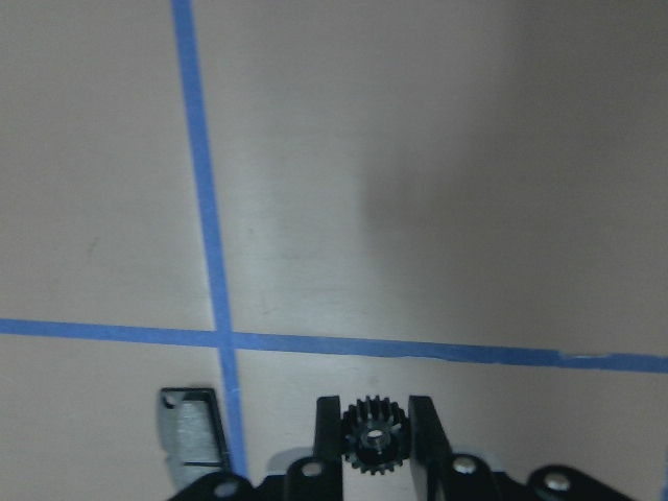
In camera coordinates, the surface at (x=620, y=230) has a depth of twenty-two centimetres.
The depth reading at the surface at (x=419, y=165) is twenty-three centimetres.
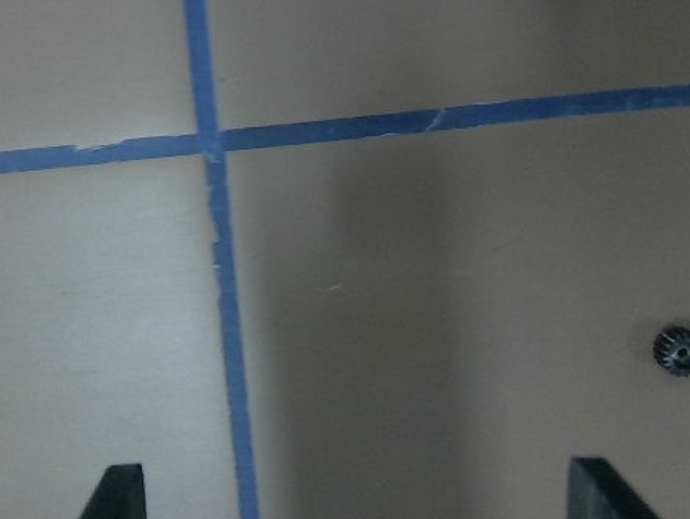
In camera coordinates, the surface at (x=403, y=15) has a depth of thirty-one centimetres.
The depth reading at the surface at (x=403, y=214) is thirty-three centimetres.
